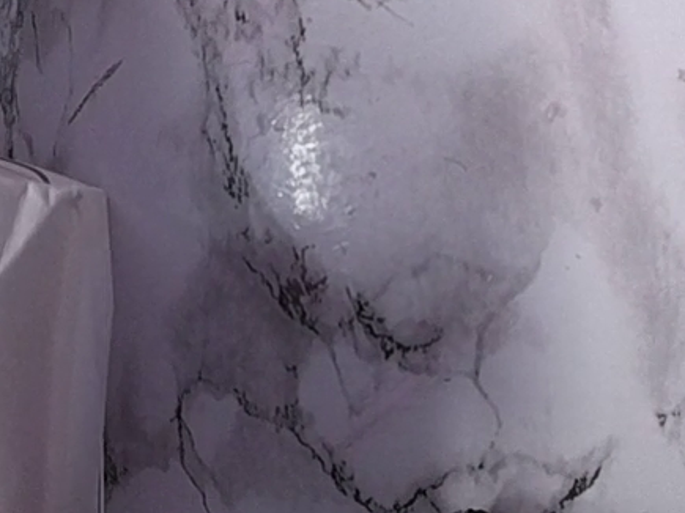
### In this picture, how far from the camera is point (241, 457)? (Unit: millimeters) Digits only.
122

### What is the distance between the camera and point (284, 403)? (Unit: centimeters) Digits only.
11.8

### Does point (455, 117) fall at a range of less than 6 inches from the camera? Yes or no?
yes

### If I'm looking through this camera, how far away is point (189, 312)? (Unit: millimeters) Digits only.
131

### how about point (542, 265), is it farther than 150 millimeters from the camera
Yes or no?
no

